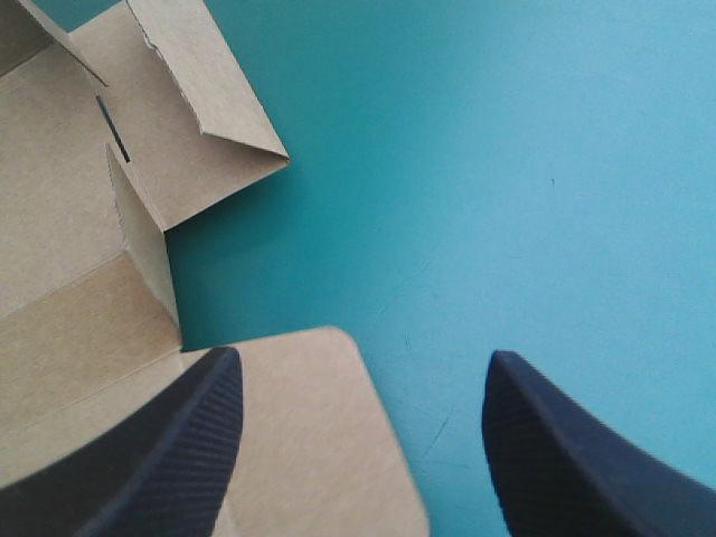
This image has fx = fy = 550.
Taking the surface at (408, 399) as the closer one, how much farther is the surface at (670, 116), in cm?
6.1 centimeters
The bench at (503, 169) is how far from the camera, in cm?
40.8 centimeters
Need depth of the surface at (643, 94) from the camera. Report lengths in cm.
41.9 centimeters
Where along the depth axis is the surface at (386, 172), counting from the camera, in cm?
42.0 centimeters
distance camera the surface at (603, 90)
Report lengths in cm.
42.6 centimeters
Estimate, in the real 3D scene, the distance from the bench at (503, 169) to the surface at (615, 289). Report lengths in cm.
11.4 centimeters
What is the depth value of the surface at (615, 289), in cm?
36.0 centimeters
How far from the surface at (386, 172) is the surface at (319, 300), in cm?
11.2 centimeters
